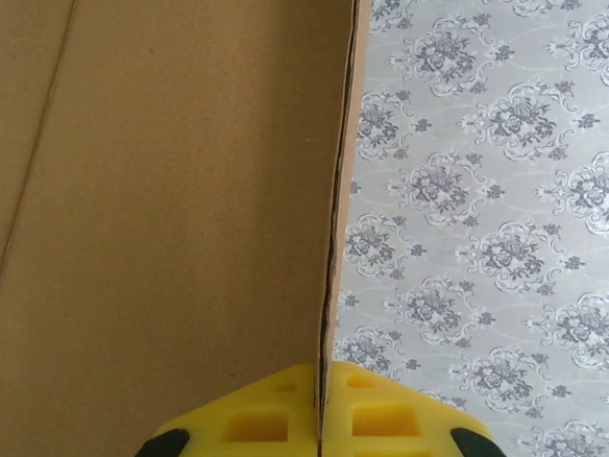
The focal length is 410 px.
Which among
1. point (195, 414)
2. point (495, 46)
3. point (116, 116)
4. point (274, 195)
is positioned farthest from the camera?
point (495, 46)

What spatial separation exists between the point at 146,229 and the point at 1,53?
102mm

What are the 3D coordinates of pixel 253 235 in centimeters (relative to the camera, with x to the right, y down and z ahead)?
(-1.9, 0.2, 15.2)

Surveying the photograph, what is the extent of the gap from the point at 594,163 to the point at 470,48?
0.456 feet

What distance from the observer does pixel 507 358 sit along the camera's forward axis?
0.366 metres

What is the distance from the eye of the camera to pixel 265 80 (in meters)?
0.159

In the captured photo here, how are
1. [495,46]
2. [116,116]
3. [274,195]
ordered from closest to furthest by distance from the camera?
[274,195], [116,116], [495,46]

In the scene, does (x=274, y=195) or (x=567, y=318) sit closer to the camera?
(x=274, y=195)

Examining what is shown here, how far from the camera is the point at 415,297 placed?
39.3 centimetres

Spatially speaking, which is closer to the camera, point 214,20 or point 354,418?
point 354,418

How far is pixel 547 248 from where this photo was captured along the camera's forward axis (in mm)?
341

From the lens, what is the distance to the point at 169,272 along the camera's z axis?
0.516ft

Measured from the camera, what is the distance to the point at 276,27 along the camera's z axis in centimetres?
16.0

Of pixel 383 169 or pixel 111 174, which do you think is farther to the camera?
pixel 383 169

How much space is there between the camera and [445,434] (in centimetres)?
6.1

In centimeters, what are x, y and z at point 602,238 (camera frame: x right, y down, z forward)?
(24.3, 0.8, 32.4)

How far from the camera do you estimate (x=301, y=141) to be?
15.2 centimetres

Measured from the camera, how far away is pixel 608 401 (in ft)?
1.110

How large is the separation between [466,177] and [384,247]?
100 millimetres

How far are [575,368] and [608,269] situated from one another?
9.1 centimetres

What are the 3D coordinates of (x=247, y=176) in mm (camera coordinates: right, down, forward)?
(-22, -20, 156)

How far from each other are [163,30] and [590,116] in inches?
12.68

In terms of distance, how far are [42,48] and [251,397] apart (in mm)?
187
